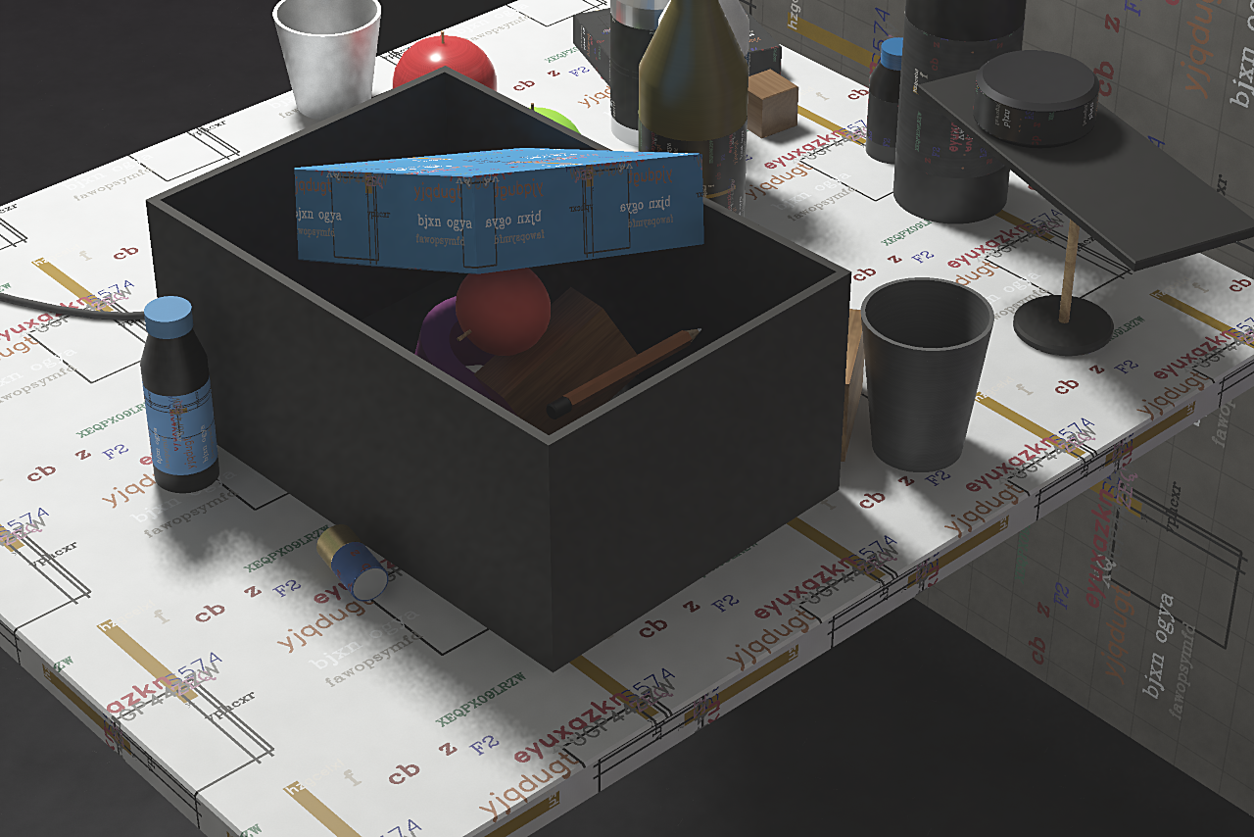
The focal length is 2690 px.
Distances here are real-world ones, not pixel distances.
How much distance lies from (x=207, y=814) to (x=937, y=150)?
31.26 inches

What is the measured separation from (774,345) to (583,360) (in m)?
0.123

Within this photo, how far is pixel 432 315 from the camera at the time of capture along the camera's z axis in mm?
1779

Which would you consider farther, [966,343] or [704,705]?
[966,343]

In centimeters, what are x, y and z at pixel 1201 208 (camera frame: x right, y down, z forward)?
(38.1, -13.9, 178.5)

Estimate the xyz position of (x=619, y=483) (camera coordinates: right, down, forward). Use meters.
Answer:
(-0.004, 0.039, 1.594)

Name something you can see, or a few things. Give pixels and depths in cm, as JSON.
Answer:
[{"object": "box", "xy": [499, 209], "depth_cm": 160.5}, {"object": "cup", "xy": [328, 52], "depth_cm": 212.9}]

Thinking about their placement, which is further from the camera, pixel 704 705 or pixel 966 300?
pixel 966 300

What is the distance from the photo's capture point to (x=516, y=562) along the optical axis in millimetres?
1604

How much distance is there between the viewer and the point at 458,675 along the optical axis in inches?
63.96

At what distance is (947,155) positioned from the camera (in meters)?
2.014

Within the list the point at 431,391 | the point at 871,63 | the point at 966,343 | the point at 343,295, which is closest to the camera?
the point at 431,391

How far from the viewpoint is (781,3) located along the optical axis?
244.7cm

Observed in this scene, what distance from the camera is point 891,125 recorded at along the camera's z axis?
6.896 ft

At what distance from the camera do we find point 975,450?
5.944ft

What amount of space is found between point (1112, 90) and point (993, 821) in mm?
662

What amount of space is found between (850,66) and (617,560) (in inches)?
35.57

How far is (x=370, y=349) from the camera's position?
162.3 centimetres
